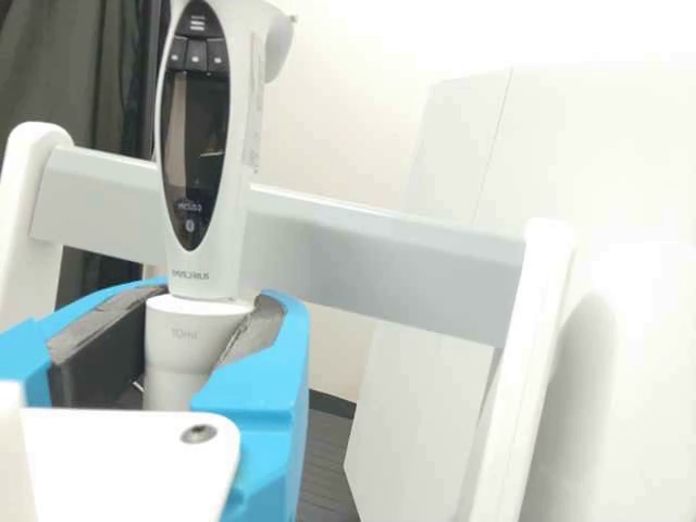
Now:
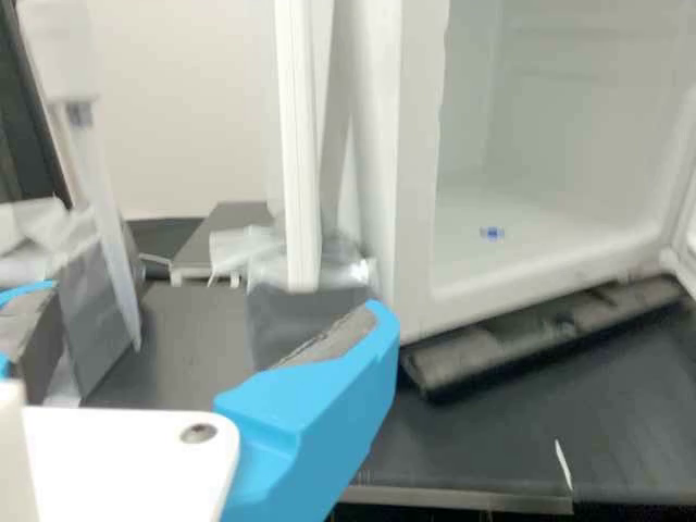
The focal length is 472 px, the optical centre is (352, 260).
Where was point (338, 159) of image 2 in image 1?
out of view
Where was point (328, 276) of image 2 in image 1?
out of view
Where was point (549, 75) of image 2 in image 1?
out of view
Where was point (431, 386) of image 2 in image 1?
out of view
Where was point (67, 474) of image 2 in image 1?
on the gripper
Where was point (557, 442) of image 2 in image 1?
out of view
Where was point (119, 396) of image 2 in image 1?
out of view
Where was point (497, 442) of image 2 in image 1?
out of view
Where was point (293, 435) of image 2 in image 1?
moved
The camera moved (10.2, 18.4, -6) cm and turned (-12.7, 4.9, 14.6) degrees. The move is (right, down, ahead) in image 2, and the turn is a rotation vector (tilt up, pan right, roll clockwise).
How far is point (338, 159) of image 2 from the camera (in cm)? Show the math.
Same point in image 1: out of view, so can't triangulate
Depth by eye ~ 38.1 cm
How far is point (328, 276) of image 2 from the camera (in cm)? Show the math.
Same point in image 1: out of view, so can't triangulate
Depth by eye ~ 33.4 cm
